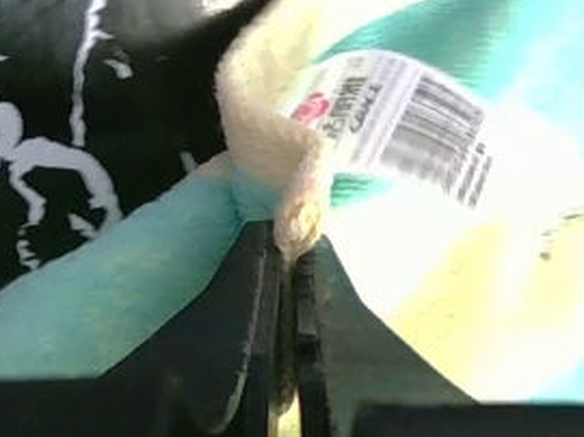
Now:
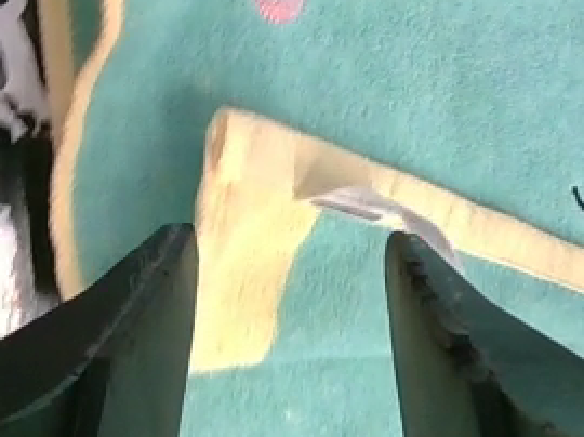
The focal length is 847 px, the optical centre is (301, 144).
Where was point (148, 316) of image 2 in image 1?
on the gripper
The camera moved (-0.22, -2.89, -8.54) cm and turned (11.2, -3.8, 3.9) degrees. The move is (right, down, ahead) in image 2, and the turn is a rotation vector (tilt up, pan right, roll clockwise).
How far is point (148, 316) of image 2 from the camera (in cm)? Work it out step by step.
Same point in image 1: it moves with the camera, so can't triangulate
Depth ≈ 10.6 cm
